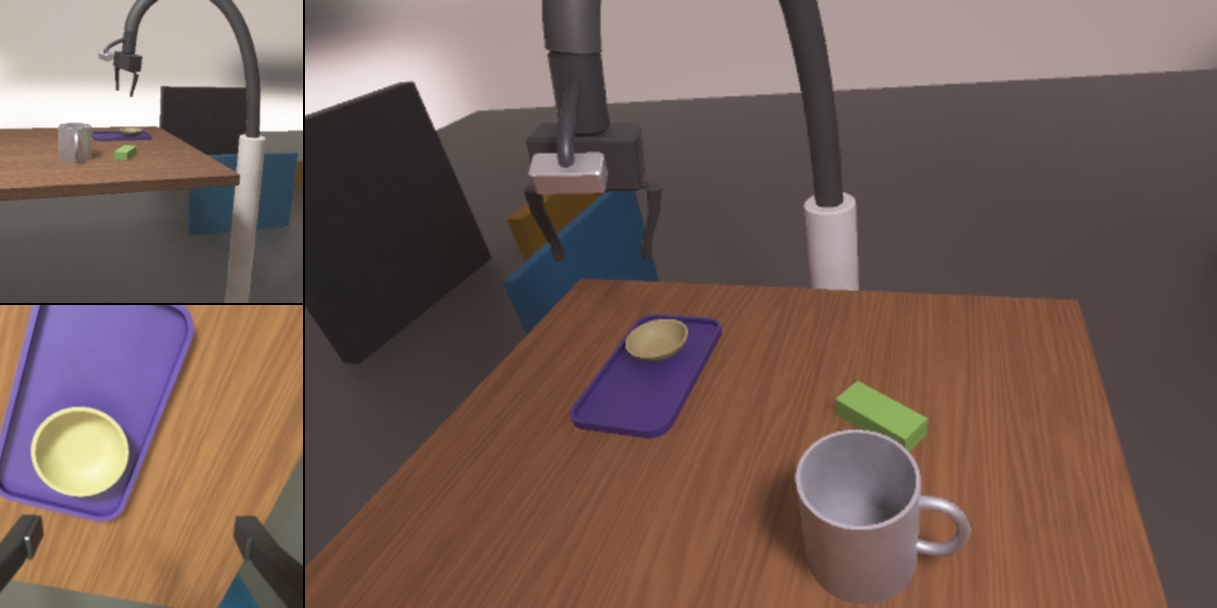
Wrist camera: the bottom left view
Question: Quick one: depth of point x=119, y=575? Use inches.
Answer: Approximately 13.5 in.

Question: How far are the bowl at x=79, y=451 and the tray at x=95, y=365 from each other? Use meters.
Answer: My estimate is 0.076 m.

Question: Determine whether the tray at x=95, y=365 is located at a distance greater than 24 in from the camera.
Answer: No

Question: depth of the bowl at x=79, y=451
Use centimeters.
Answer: Roughly 27.3 cm from the viewpoint.

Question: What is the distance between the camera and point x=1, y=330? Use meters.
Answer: That's 0.232 m.

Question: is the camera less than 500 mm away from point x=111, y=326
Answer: Yes

